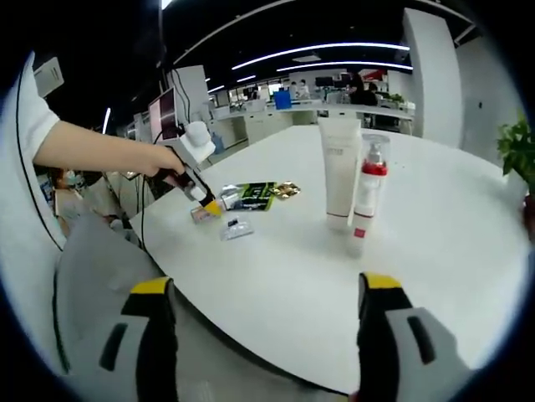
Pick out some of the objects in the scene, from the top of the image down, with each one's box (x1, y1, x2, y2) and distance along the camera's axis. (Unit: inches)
- computer monitor: [340, 73, 351, 85], 140.1 in
- computer monitor: [315, 77, 334, 87], 159.6 in
- computer monitor: [149, 87, 178, 142], 24.1 in
- blue box: [274, 90, 292, 110], 103.6 in
- white squeeze tube: [318, 118, 362, 230], 8.3 in
- red and white pump bottle: [348, 142, 388, 257], 7.8 in
- green and black snack packet: [221, 182, 276, 211], 16.9 in
- clear plastic packet: [220, 217, 254, 241], 13.5 in

